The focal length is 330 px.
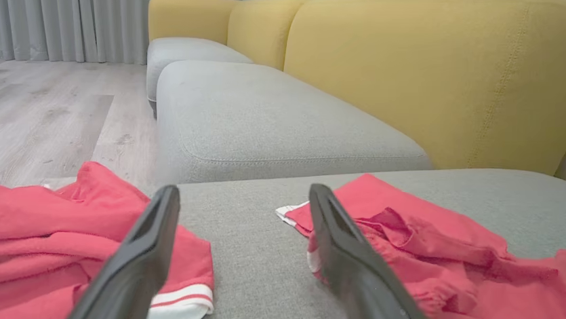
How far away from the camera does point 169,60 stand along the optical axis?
1.583 metres

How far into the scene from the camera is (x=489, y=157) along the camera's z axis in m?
0.740

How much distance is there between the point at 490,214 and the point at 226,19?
2.538m

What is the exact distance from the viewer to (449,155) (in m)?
0.774

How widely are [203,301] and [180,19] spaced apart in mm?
2702

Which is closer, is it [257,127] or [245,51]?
[257,127]

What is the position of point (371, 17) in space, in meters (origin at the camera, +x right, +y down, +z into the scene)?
(0.263, -0.426, 1.038)

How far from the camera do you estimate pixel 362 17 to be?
1073mm

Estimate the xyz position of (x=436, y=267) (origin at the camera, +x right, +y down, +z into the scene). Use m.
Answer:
(0.095, 0.068, 0.216)

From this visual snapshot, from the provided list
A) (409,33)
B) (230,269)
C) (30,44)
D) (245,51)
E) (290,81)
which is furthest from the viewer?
(30,44)

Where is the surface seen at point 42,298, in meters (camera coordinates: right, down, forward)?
(-0.139, 0.081, 0.172)

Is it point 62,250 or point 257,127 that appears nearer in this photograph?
point 62,250

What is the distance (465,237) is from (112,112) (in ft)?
6.113

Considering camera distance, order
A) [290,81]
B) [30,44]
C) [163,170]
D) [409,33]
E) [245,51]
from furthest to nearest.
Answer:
[30,44] > [245,51] > [290,81] > [409,33] > [163,170]

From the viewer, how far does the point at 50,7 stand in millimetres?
2772

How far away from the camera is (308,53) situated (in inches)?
55.43

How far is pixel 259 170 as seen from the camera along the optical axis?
0.587 metres

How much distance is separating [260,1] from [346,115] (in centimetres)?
154.2

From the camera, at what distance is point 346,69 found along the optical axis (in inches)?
45.03

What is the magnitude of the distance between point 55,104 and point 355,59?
1.667 meters

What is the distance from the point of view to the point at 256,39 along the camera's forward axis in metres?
1.935

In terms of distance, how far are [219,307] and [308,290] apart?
0.066m

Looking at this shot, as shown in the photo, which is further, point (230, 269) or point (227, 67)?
point (227, 67)
